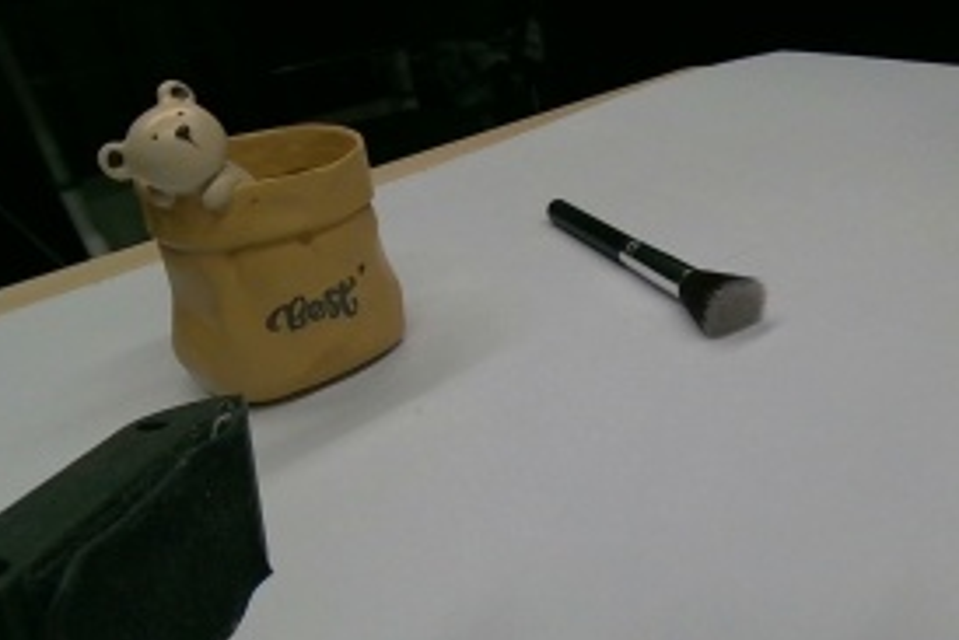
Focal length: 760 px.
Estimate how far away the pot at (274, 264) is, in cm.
24.1
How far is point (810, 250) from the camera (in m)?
0.338
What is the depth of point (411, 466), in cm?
22.9
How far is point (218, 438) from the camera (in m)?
0.083
